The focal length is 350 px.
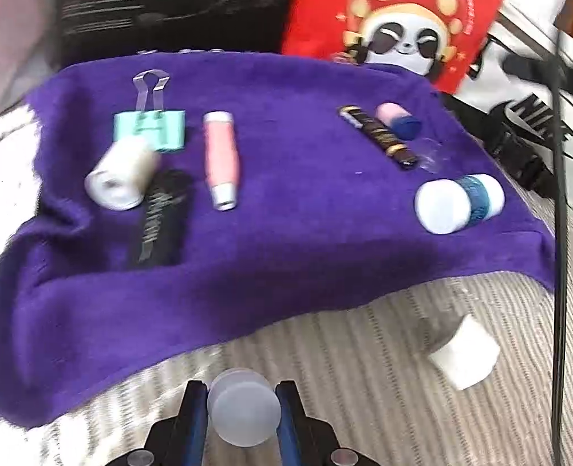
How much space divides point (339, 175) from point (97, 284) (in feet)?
0.565

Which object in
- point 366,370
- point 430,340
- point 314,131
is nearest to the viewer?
point 366,370

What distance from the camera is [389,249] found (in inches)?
6.12

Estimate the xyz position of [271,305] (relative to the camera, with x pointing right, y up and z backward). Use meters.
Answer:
(-0.006, -0.031, -0.148)

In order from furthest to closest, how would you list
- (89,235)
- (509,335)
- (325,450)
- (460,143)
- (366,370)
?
(460,143)
(509,335)
(366,370)
(89,235)
(325,450)

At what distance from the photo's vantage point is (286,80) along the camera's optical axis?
28.5 centimetres

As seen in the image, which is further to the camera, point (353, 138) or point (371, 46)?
point (371, 46)

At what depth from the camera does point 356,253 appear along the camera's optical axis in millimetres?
149

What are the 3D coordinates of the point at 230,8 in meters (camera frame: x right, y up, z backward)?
(-0.040, 0.204, -0.267)

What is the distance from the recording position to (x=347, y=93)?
0.310 m

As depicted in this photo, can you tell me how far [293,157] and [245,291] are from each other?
127mm

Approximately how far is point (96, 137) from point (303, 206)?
14.1 cm

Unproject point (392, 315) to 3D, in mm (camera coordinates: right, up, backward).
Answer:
(58, -42, -180)

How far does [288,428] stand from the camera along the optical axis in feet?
0.278

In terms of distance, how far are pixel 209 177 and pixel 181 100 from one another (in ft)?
0.325

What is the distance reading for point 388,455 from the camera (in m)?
0.130

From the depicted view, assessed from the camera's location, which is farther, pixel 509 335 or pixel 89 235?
pixel 509 335

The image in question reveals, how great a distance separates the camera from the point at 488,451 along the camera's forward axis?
0.141 m

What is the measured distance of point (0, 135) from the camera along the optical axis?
0.668 ft

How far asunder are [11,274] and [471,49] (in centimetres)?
47.5

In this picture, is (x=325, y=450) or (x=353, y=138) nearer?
(x=325, y=450)

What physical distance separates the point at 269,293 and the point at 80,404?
91 millimetres

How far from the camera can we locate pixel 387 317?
17.8cm
